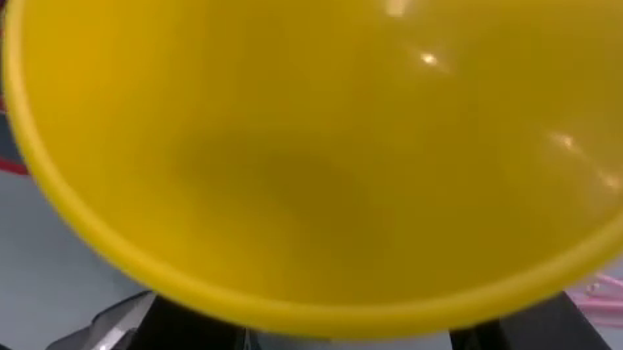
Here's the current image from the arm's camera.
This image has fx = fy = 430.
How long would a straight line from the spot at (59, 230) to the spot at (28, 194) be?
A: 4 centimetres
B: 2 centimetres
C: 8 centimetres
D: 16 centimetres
D
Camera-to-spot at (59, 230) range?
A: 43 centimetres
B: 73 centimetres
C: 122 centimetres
C
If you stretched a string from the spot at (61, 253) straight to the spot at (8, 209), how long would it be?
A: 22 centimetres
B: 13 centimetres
A
